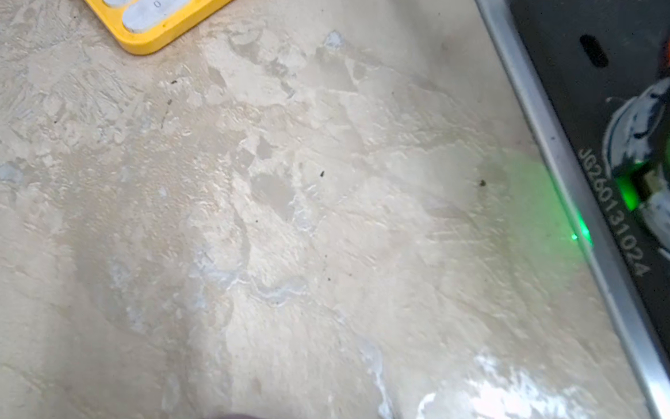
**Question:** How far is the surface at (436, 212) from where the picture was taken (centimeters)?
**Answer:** Around 13.8 cm

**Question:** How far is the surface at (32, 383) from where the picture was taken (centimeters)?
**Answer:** Around 11.0 cm

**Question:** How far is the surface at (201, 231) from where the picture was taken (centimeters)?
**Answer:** Around 13.4 cm

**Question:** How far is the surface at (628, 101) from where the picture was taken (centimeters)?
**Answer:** Around 14.4 cm

